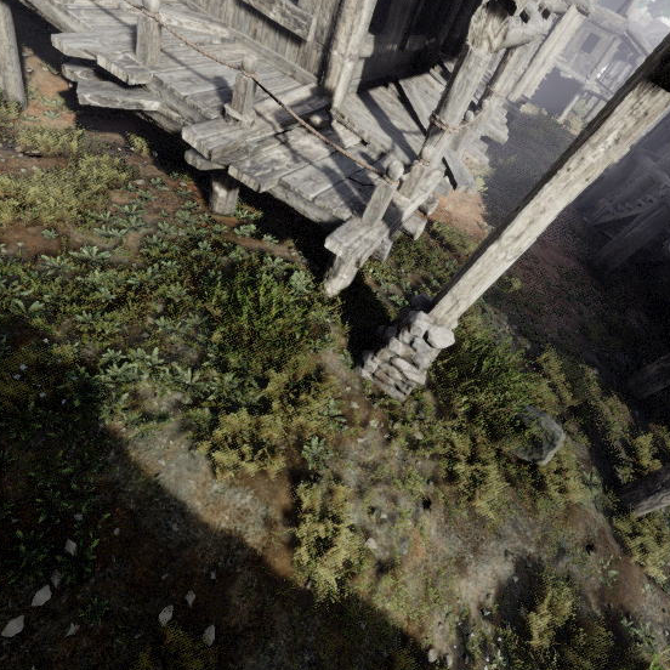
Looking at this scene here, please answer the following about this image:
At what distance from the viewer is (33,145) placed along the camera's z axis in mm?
5541

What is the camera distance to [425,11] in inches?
323

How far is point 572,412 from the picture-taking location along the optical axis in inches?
261

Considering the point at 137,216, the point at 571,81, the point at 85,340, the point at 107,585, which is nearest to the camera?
the point at 107,585

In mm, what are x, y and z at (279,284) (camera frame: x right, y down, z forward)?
(-751, -697, 5230)

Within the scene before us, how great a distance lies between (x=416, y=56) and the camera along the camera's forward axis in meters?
9.21

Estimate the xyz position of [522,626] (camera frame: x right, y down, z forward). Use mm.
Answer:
(2106, 3264, 4571)

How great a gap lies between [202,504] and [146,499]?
47 centimetres

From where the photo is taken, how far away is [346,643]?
3.71m

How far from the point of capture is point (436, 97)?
921cm

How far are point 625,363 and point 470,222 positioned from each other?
4530 mm

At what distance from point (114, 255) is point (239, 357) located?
2.01m

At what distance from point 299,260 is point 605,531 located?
19.4ft

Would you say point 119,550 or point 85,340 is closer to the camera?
point 119,550

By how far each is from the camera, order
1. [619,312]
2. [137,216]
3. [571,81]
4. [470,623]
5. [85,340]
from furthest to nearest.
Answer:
[571,81] → [619,312] → [137,216] → [470,623] → [85,340]

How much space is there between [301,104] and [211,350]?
4093 millimetres

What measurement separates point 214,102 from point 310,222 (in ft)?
7.62

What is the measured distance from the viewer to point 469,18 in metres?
11.8

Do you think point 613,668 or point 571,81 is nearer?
point 613,668

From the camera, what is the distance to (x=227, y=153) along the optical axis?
15.5 ft

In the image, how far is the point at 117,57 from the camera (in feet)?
15.8

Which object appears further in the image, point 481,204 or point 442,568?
point 481,204

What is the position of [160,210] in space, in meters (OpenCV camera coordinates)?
(-2.51, -1.81, 5.49)
